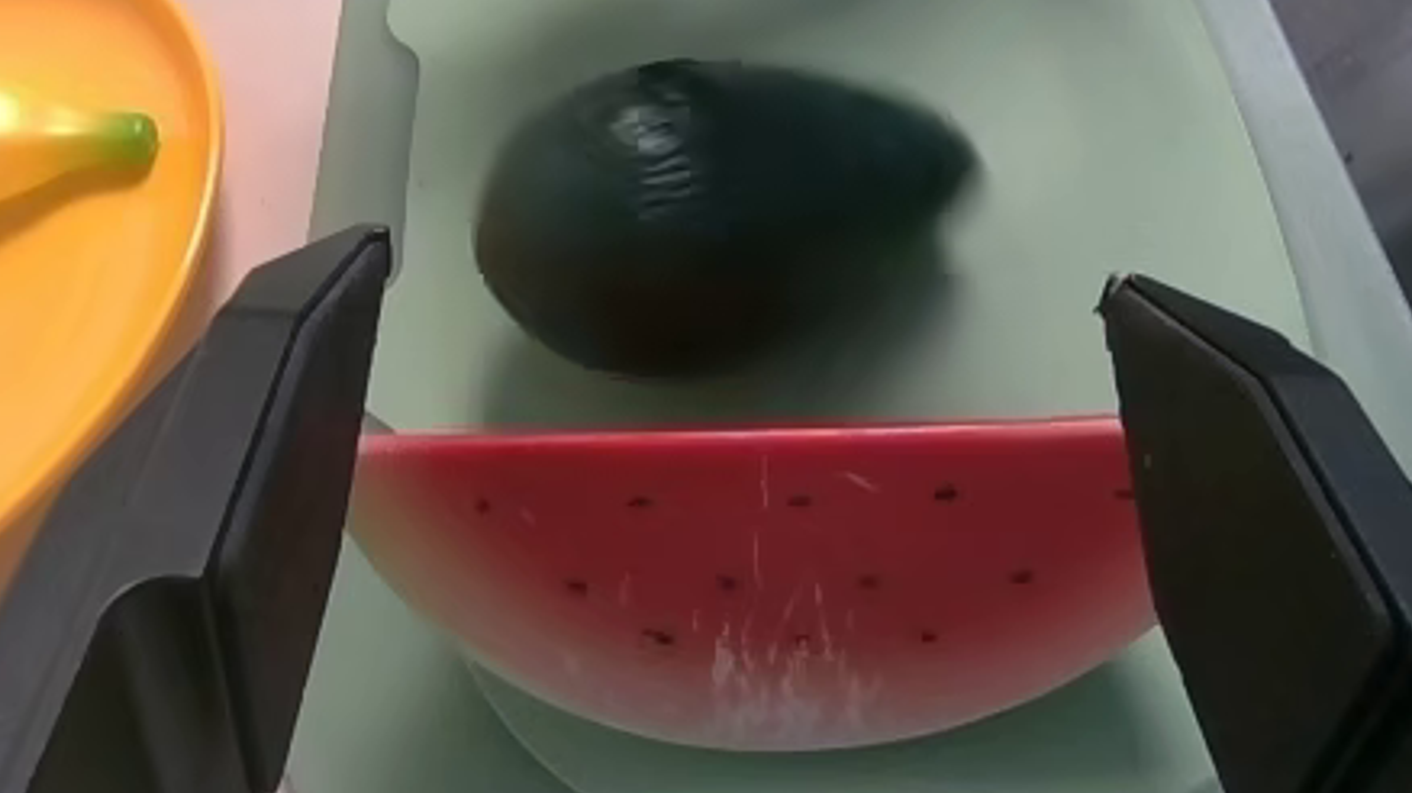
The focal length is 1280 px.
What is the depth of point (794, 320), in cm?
23.7
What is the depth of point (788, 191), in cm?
23.1
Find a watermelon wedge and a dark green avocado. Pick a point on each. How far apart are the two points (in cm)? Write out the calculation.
Watermelon wedge: pixel (784, 562), depth: about 15.1 cm
Dark green avocado: pixel (704, 204), depth: about 22.8 cm
Gap in the image plane: about 4.4 cm
Depth gap = 22.8 - 15.1 = 7.7 cm
Straight-line distance = sqrt(gap in the image plane^2 + depth gap^2) = sqrt(4.4^2 + 7.7^2) = 8.9 cm
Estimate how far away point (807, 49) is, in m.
0.294
